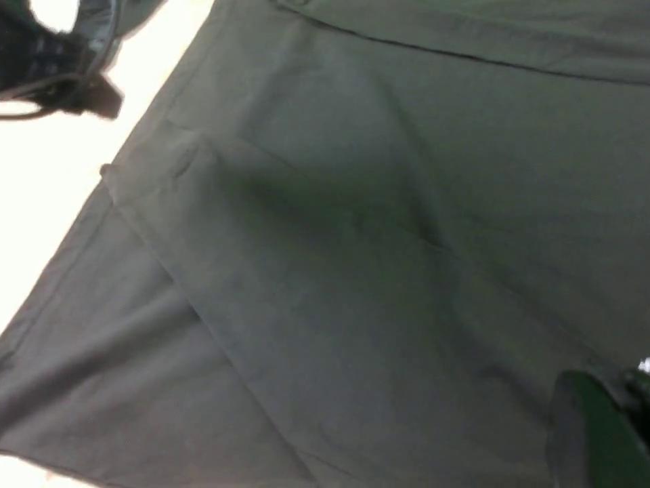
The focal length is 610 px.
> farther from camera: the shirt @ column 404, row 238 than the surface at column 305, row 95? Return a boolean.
False
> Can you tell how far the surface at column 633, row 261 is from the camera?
39.0 centimetres.
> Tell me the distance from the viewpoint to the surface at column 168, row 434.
42.1 centimetres.
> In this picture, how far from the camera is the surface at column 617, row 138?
45.0 centimetres.
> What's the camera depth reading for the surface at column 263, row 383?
42.2 centimetres.
